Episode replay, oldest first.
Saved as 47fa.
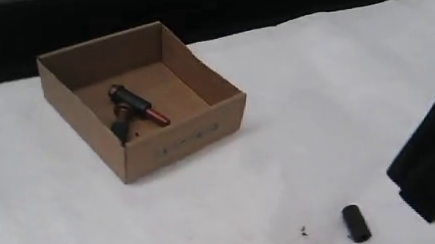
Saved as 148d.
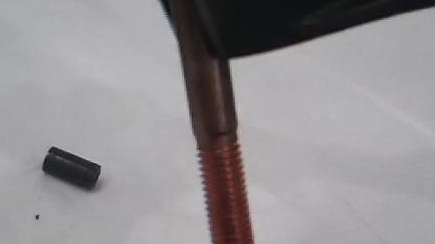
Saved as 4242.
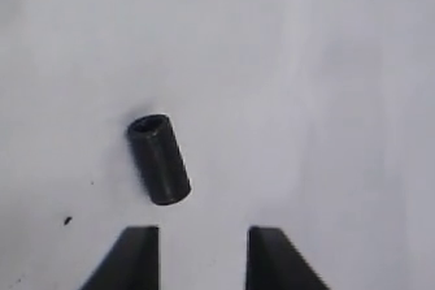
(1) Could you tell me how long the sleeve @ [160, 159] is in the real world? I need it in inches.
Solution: about 1.4 in
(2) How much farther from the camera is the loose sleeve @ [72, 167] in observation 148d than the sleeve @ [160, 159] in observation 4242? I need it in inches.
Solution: 3.2 in
